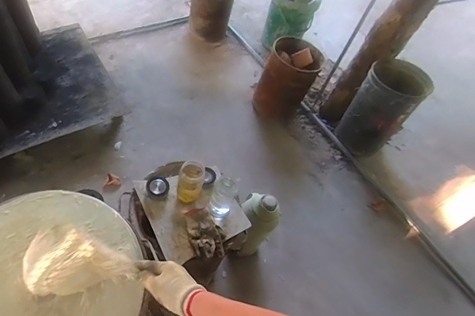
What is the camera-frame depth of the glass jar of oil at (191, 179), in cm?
101.7
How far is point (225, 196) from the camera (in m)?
0.997
